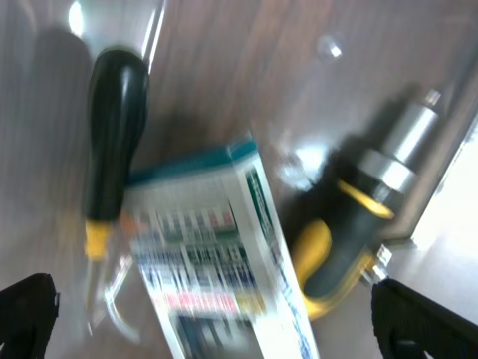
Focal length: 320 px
Prompt: If the image is split into two equal columns numbered 0 and 1 from the left, which holds the yellow-and-black screwdriver at (x=334, y=247), column 1 or column 0?
Response: Column 1

Prompt: After a 90-degree counterclockwise rotation of the image, is the yellow-and-black screwdriver at (x=334, y=247) positioned below or above the dark screwdriver handle at (x=119, y=85)?
Response: Above

